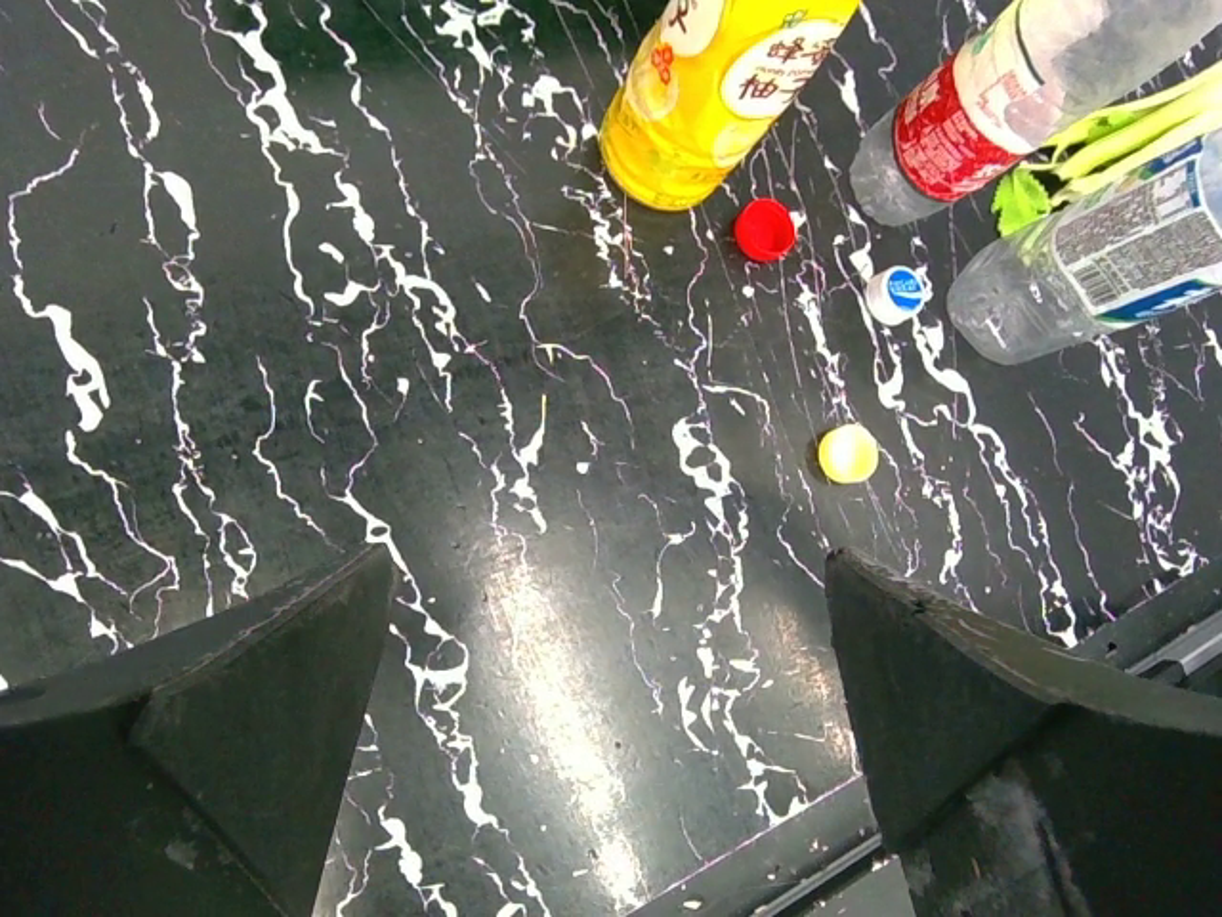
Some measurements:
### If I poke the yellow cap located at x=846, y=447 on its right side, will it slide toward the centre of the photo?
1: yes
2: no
1

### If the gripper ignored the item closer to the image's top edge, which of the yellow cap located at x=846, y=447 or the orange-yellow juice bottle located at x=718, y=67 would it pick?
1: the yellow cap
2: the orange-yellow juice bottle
1

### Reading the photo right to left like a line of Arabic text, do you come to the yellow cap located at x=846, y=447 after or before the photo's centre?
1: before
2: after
1

